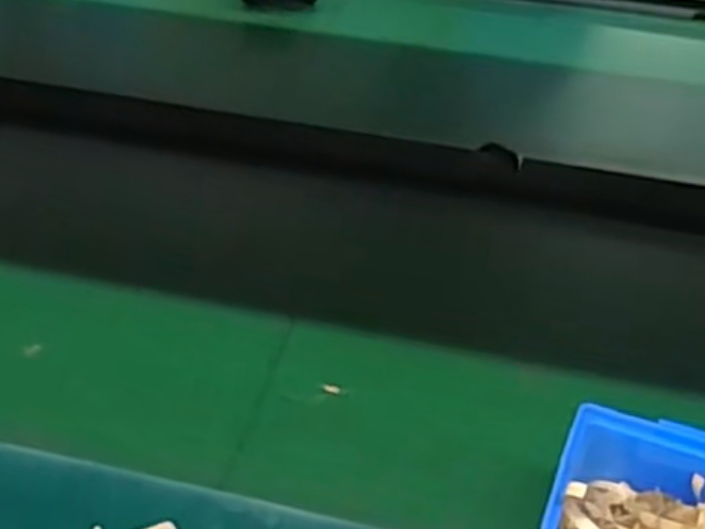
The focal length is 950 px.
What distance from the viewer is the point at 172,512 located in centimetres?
45.1

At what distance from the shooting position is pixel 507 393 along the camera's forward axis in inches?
20.92

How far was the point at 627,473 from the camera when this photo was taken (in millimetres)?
443

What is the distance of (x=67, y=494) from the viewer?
0.456 meters

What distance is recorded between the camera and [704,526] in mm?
405

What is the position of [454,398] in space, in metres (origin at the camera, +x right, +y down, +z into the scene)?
(0.057, 0.076, 0.531)

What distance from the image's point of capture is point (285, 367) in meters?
0.542

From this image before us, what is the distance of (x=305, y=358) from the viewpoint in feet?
1.793

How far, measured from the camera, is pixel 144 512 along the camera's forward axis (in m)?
0.450

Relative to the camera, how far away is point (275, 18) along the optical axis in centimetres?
87.5
